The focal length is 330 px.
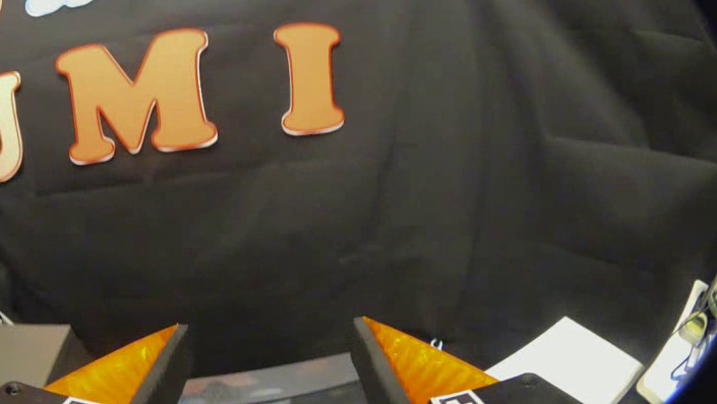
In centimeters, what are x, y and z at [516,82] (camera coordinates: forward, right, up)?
(92.8, 53.4, 41.9)

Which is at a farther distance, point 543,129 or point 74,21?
point 543,129

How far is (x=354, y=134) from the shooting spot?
865 mm

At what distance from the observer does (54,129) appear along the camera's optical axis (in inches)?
21.04

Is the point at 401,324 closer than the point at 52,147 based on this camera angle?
No

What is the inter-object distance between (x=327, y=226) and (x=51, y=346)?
73.4 centimetres

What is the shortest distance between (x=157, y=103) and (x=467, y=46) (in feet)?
3.172

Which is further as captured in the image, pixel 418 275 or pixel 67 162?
pixel 418 275

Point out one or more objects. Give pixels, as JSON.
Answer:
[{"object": "white box", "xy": [574, 362]}]

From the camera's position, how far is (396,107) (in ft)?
2.951

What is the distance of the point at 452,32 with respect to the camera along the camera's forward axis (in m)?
0.937

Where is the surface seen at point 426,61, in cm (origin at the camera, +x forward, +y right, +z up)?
(91.2, 22.9, 47.2)

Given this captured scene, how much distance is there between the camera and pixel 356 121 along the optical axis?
85.8 centimetres

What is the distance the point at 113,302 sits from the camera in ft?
2.344

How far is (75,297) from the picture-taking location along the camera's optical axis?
0.667 m

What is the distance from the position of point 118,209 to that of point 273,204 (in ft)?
1.304

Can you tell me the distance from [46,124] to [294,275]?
82.1 cm

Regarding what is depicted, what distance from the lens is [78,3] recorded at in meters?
0.464
